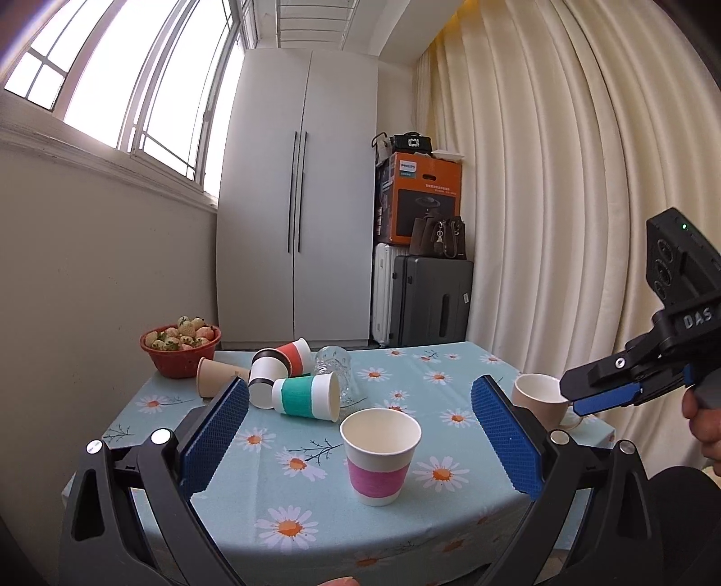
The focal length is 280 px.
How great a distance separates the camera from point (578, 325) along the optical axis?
75.8 cm

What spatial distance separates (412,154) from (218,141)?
1248 millimetres

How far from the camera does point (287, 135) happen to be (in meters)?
1.517

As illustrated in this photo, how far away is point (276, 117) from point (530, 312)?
72.68 inches

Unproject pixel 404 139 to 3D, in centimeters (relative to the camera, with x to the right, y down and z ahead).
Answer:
(25.0, -95.4, 142.6)

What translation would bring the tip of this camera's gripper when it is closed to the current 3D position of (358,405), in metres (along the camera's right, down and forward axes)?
(-0.006, 0.139, 0.315)

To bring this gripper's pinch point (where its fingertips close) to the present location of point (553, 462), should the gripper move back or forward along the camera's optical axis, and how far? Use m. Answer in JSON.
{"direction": "back", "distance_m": 0.075}

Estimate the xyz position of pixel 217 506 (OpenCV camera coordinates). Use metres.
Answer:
(-0.152, 0.215, 0.204)

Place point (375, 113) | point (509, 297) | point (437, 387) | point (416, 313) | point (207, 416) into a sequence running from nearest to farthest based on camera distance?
1. point (207, 416)
2. point (437, 387)
3. point (509, 297)
4. point (416, 313)
5. point (375, 113)

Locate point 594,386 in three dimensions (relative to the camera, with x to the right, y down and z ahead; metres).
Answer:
(0.129, 0.047, 0.109)

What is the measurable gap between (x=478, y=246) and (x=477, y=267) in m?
0.108

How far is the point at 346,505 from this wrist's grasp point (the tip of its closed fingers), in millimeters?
209

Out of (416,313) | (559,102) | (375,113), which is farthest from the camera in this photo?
(375,113)

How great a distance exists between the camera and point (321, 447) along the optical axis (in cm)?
33.3

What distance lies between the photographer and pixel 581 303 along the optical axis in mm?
747

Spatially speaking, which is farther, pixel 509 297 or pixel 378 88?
pixel 378 88

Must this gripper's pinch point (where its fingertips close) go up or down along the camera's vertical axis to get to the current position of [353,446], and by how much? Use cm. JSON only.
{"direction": "down", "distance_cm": 9.0}

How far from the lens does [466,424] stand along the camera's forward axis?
38.6 centimetres

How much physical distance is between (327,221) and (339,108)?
2.660 ft

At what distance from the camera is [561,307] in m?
0.888

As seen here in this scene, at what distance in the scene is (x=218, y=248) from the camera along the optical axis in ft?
5.146

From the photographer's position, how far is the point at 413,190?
1483 millimetres

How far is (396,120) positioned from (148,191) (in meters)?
1.751

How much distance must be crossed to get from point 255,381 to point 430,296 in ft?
3.664

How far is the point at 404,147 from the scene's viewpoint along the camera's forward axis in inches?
56.42

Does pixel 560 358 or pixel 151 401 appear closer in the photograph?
pixel 151 401

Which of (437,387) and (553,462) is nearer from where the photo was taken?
(553,462)
